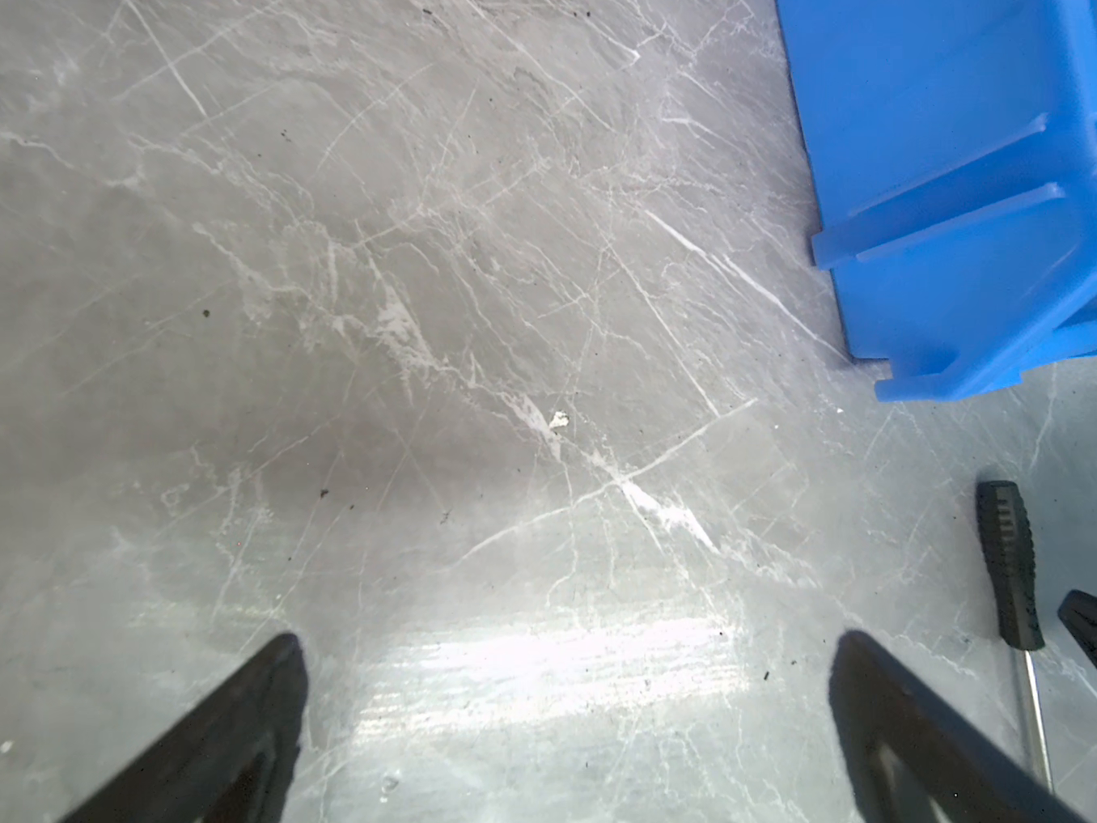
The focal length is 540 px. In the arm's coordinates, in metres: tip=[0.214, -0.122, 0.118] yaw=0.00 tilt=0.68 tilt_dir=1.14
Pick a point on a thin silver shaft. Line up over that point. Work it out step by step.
Thin silver shaft: at (1037, 749)
Where the gripper would land: (475, 550)
Error right in the image: about 0.274 m
Error up in the image: about -0.103 m
Image right, in the arm's axes = (cos(yaw), sin(yaw)) = (cos(0.00), sin(0.00)) = (1.000, 0.000)
Image up, in the arm's axes = (-sin(yaw), cos(yaw)) = (0.000, 1.000)
Move = error right * image right + error up * image up = 0.274 * (1.000, 0.000) + (-0.103) * (0.000, 1.000) = (0.274, -0.103) m
Goal = tip + move = (0.214, -0.122) + (0.274, -0.103) = (0.488, -0.225) m
Distance to move = sqrt(0.274^2 + (-0.103)^2) = 0.293 m
Lined up to begin with (within 0.02 m)? 0.293 >= 0.02, so no
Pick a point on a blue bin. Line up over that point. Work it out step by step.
Blue bin: at (1080, 135)
Where the gripper would land: (475, 550)
Error right in the image: about 0.148 m
Error up in the image: about 0.115 m
Image right, in the arm's axes = (cos(yaw), sin(yaw)) = (cos(0.00), sin(0.00)) = (1.000, 0.000)
Image up, in the arm's axes = (-sin(yaw), cos(yaw)) = (0.000, 1.000)
Move = error right * image right + error up * image up = 0.148 * (1.000, 0.000) + 0.115 * (0.000, 1.000) = (0.148, 0.115) m
Goal = tip + move = (0.214, -0.122) + (0.148, 0.115) = (0.362, -0.007) m
Distance to move = sqrt(0.148^2 + 0.115^2) = 0.187 m
Lined up to begin with (within 0.02 m)? 0.187 >= 0.02, so no
